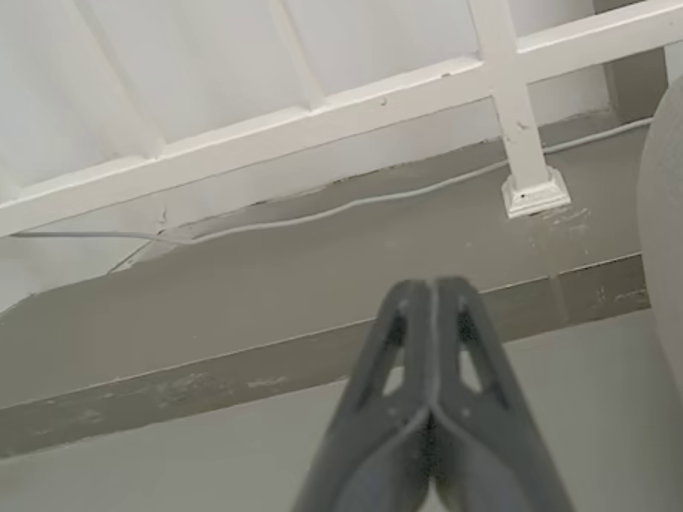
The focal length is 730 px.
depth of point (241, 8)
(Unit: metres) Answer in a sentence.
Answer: Looking through the camera, point (241, 8) is about 0.942 metres away.
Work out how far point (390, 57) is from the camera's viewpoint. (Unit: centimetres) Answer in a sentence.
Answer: The distance from the camera to point (390, 57) is 96.4 centimetres.
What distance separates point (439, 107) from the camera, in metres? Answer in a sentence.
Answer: Looking through the camera, point (439, 107) is about 0.735 metres away.
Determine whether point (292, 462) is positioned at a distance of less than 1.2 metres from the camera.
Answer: yes
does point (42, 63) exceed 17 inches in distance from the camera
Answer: yes
